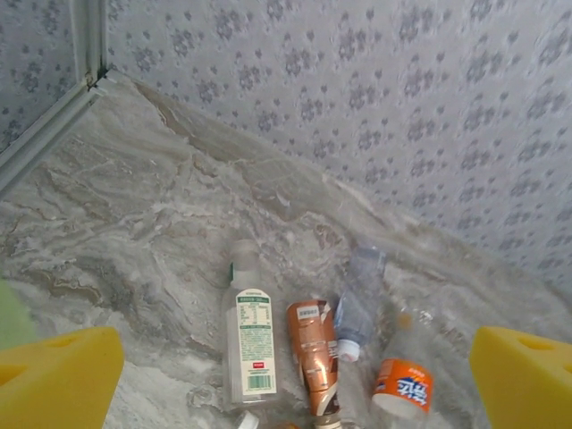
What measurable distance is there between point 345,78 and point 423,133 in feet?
0.538

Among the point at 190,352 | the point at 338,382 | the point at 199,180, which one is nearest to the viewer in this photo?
the point at 190,352

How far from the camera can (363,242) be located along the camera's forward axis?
0.625 metres

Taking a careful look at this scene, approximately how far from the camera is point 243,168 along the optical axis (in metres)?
0.602

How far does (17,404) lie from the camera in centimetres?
6.1

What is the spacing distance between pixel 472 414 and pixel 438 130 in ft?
1.477

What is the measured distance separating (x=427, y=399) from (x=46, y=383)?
0.481 m

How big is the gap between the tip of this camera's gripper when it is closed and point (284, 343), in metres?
0.407

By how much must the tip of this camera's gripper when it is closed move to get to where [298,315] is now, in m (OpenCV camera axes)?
(0.010, 0.093, 0.352)

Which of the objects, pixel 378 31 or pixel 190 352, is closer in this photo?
pixel 190 352

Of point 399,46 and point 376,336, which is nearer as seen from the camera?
point 399,46

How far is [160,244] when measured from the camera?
0.475 metres

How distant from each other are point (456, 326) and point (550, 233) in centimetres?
29.8

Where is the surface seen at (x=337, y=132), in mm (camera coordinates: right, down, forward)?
(84, -146, 624)

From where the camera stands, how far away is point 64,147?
1.609 ft

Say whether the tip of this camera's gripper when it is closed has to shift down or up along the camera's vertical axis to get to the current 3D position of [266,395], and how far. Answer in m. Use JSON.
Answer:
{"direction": "down", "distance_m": 0.156}

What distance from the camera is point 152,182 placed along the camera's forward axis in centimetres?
51.8

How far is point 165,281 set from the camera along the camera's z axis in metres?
0.453

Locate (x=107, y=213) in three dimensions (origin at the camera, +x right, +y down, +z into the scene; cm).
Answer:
(-24.5, -0.3, 46.7)

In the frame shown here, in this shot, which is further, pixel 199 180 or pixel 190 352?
pixel 199 180

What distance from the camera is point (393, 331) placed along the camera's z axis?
55.5 centimetres

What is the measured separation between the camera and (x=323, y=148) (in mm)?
658

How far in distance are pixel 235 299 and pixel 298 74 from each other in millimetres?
359

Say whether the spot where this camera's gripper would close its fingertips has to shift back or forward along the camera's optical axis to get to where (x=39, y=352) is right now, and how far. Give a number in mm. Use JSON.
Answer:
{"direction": "back", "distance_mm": 18}

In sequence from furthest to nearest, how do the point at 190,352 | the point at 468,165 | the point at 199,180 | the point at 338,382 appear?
1. the point at 468,165
2. the point at 199,180
3. the point at 338,382
4. the point at 190,352

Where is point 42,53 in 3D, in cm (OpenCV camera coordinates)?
(-35.1, -22.9, 49.1)

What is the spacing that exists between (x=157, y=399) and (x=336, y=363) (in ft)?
0.698
